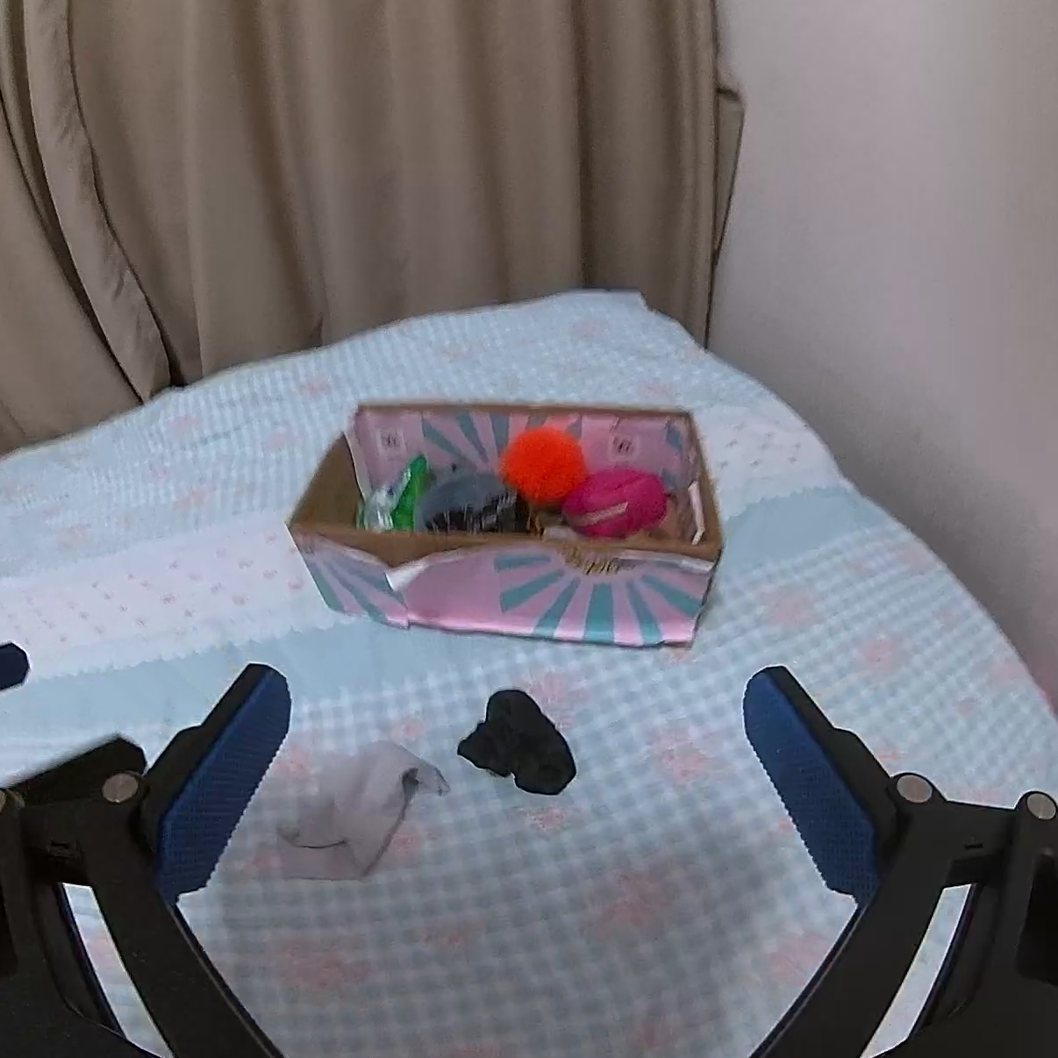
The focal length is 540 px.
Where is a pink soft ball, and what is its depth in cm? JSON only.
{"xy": [616, 503], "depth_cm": 39.8}
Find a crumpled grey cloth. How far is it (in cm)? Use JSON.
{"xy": [355, 805], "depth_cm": 30.8}
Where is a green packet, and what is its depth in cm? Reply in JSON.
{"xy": [401, 496], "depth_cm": 46.6}
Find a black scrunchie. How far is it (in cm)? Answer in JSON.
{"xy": [518, 742], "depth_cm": 31.7}
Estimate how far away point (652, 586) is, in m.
0.358
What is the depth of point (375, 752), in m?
0.334
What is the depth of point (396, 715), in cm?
37.2
